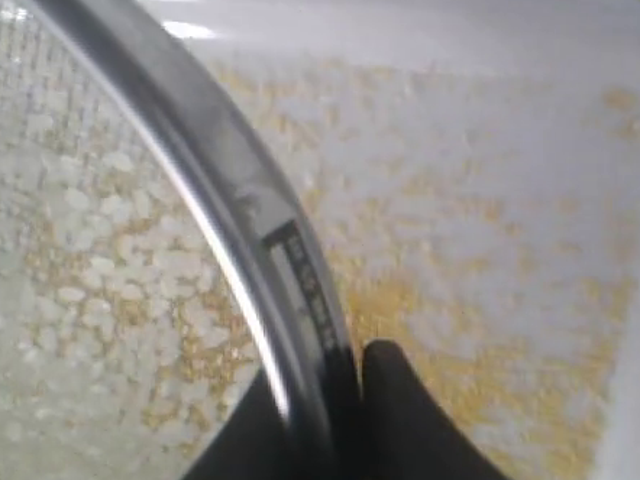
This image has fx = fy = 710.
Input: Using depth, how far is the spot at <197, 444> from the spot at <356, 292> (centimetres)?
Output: 6.0 centimetres
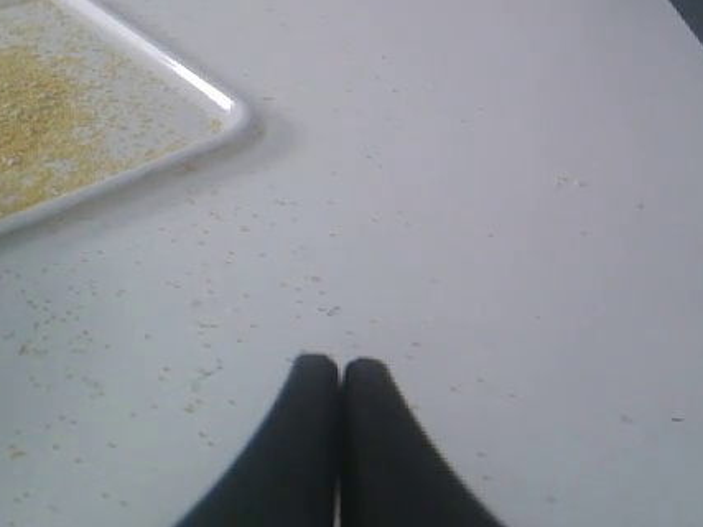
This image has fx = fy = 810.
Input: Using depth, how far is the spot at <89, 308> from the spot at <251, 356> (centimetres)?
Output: 7.4 centimetres
